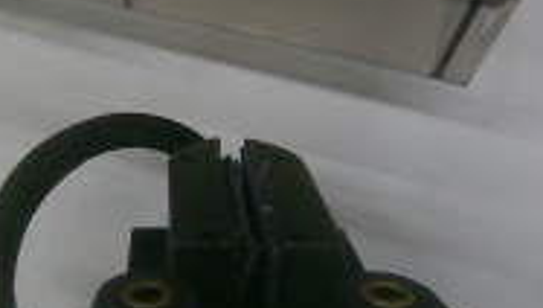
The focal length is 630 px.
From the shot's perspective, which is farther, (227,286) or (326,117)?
(326,117)

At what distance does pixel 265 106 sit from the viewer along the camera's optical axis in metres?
0.18

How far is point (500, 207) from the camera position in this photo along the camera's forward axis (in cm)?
16.5

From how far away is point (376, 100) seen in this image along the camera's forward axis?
179mm

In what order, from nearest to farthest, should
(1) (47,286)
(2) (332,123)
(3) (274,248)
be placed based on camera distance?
(3) (274,248)
(1) (47,286)
(2) (332,123)

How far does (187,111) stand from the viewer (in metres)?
0.17

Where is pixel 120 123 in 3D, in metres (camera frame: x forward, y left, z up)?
(0.112, 0.028, 0.006)

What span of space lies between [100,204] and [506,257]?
10.0 centimetres

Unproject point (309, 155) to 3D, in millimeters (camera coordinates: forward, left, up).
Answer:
(169, -9, 0)

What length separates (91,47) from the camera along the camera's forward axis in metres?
0.18

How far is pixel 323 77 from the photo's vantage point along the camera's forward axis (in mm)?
182

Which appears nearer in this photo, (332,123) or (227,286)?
(227,286)

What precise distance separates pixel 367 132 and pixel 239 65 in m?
0.04

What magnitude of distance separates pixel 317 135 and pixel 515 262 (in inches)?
2.20

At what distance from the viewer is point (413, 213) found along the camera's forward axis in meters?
0.16

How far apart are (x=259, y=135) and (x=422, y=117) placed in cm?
4.3

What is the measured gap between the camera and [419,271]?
0.16 m

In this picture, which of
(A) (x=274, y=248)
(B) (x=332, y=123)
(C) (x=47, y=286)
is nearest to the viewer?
(A) (x=274, y=248)

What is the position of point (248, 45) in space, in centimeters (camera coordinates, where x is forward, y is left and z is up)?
(18.6, 0.7, 3.2)

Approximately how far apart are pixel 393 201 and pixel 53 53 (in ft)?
0.34

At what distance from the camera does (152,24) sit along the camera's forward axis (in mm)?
189

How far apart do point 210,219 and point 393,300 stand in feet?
0.08

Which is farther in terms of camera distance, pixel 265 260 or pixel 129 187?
pixel 129 187
